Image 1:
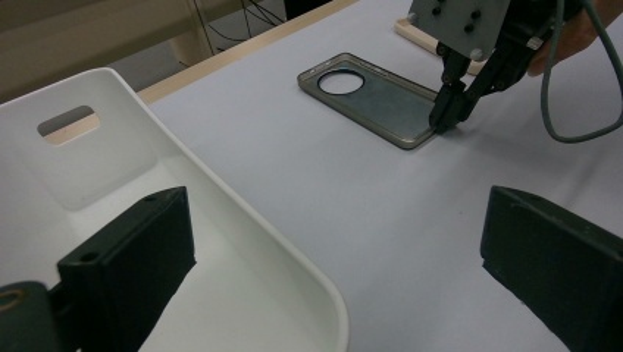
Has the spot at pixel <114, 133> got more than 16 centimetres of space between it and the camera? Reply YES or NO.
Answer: YES.
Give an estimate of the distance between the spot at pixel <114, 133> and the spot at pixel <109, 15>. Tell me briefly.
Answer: Looks like 146.2 centimetres.
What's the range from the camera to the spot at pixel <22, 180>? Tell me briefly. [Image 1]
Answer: About 23.2 centimetres from the camera.
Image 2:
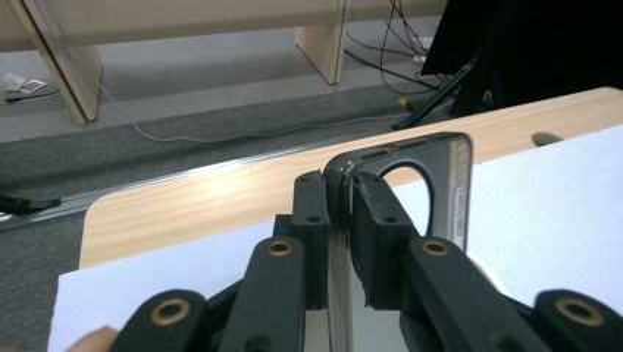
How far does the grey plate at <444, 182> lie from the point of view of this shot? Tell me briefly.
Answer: I'd estimate 12.4 centimetres.
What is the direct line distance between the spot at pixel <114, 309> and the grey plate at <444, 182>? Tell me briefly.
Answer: That's roughly 23.4 centimetres.
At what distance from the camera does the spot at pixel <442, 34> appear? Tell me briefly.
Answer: 137.3 centimetres.
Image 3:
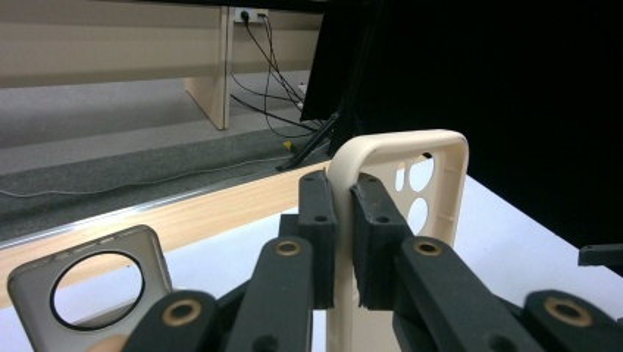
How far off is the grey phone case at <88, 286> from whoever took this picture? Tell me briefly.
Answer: Estimated at 33.3 centimetres.
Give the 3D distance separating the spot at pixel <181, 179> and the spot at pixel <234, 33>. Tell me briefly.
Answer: It comes to 74.8 centimetres.
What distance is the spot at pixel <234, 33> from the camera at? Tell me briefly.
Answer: 153.3 centimetres, roughly.
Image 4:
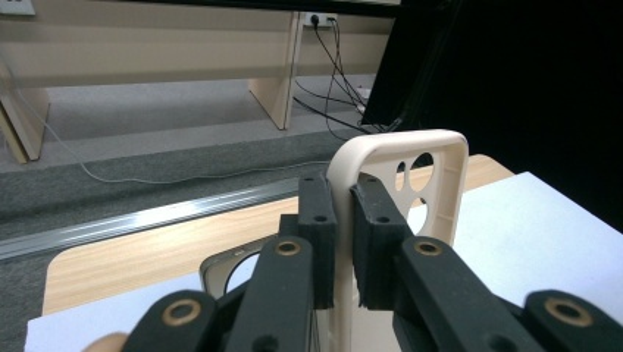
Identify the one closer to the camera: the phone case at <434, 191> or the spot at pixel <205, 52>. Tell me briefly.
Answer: The phone case at <434, 191> is nearer the lens.
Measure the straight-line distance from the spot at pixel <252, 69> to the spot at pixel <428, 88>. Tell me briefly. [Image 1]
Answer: They're about 22.5 centimetres apart.
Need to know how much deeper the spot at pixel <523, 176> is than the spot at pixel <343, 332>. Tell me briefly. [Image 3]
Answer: The gap is 89.5 centimetres.
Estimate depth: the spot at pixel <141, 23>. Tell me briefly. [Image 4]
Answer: Looks like 129.3 centimetres.
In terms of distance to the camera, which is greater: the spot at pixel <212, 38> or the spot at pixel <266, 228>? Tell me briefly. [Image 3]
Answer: My answer is the spot at pixel <212, 38>.
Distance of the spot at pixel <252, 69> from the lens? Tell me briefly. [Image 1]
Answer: 42.2 centimetres.
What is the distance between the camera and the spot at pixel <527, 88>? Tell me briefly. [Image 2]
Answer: Estimated at 123.3 centimetres.
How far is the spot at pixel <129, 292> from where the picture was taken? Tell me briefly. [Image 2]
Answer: I'd estimate 23.3 centimetres.
